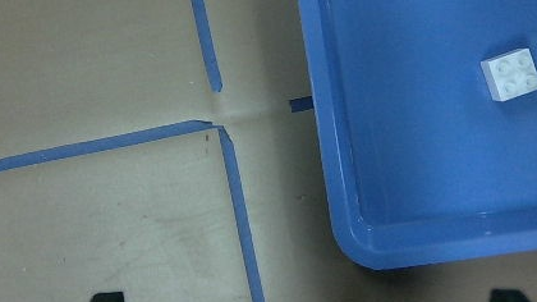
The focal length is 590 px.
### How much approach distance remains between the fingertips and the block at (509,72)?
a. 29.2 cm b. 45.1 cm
a

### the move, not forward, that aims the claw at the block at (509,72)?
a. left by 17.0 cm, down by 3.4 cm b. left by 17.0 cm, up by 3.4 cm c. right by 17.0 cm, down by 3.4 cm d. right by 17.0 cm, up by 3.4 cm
d

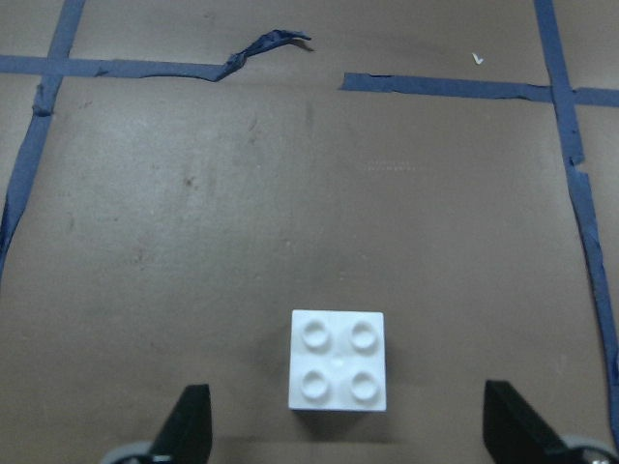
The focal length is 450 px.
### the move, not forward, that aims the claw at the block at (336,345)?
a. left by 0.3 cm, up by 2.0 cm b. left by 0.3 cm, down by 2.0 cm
a

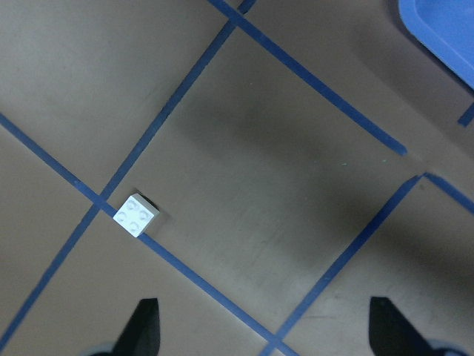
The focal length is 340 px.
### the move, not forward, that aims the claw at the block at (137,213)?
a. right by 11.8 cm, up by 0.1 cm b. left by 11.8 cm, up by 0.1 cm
b

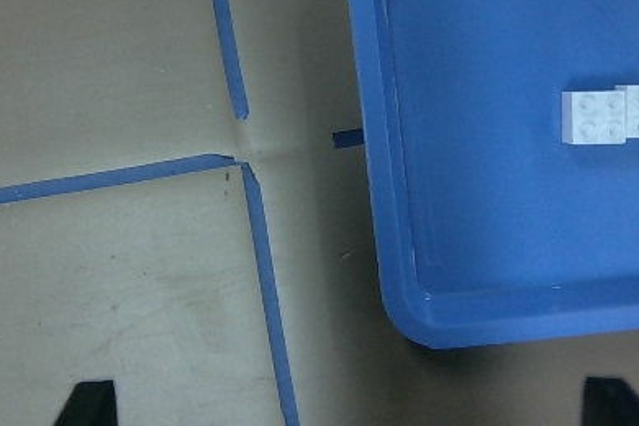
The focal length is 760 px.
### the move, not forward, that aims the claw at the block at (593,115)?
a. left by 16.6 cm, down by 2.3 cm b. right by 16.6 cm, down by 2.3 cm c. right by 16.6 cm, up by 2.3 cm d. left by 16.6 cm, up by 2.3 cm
c

